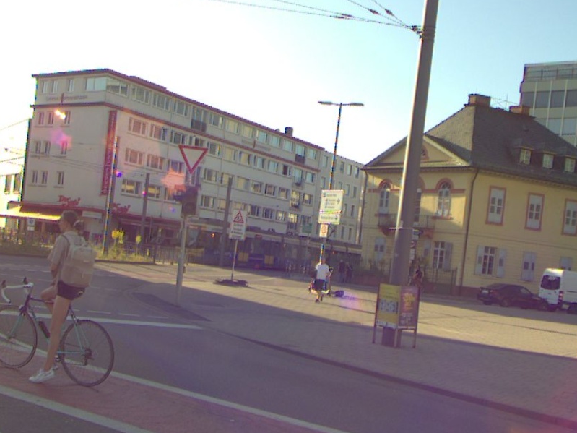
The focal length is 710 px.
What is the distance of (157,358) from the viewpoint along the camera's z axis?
9909mm

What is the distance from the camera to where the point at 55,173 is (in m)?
67.2

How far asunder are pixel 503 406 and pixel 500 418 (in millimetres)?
589

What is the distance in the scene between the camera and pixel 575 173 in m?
57.1

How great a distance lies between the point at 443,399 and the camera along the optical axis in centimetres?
998

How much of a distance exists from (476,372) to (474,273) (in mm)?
40848

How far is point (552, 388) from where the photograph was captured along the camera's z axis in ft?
38.3

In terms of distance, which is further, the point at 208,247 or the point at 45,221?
the point at 45,221

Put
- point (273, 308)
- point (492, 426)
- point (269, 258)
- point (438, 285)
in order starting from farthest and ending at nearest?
point (269, 258) → point (438, 285) → point (273, 308) → point (492, 426)

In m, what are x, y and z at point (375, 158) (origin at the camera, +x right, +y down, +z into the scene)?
(6.82, -4.36, 57.89)

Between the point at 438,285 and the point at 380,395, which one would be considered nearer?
the point at 380,395

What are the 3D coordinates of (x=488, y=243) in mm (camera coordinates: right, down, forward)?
(14206, 1959, 52566)

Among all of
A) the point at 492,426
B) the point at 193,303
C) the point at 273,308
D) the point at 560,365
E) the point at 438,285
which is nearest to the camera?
the point at 492,426

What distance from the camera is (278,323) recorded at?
1757 cm

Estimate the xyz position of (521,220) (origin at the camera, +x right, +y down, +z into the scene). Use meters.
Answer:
(16.89, 0.40, 53.79)

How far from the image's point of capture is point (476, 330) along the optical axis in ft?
77.5

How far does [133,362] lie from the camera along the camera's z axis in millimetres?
9300

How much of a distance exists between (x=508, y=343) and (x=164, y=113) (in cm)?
5663

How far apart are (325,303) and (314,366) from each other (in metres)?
16.0

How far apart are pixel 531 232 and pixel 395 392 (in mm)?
46957

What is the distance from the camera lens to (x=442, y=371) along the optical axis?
12.3 metres

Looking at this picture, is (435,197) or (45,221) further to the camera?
(45,221)

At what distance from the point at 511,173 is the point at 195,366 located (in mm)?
46506
